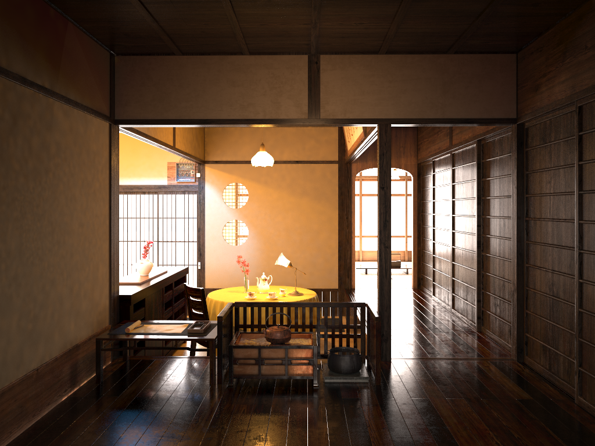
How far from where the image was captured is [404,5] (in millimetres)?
3303

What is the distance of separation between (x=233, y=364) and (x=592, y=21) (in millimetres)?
3286

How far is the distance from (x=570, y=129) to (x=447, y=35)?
113cm

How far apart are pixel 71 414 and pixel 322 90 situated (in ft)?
9.96

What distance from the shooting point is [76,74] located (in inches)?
146

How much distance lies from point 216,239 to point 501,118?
5127 mm

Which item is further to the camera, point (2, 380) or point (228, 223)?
point (228, 223)

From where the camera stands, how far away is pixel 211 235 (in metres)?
8.29

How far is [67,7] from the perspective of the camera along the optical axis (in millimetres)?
3377

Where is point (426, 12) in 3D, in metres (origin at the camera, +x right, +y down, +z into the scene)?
(0.87, -1.31, 3.46)

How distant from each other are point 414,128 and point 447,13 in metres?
4.83

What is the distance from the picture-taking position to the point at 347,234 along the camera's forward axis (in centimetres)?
824

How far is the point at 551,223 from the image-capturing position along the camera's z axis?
12.7ft

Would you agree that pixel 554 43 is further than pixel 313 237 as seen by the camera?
No

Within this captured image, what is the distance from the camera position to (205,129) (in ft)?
27.2

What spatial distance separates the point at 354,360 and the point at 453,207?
3054 millimetres

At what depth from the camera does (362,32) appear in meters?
3.85

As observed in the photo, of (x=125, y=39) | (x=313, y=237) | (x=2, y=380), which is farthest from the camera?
(x=313, y=237)

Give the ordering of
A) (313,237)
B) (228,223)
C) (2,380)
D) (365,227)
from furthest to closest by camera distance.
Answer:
(365,227)
(228,223)
(313,237)
(2,380)

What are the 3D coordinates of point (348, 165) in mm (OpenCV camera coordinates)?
(813, -677, 8237)

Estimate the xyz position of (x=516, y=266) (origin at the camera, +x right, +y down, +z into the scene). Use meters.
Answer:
(1.84, 0.49, 4.34)

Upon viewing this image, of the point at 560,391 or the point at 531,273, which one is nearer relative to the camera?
the point at 560,391

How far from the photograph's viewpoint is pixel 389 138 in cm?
435
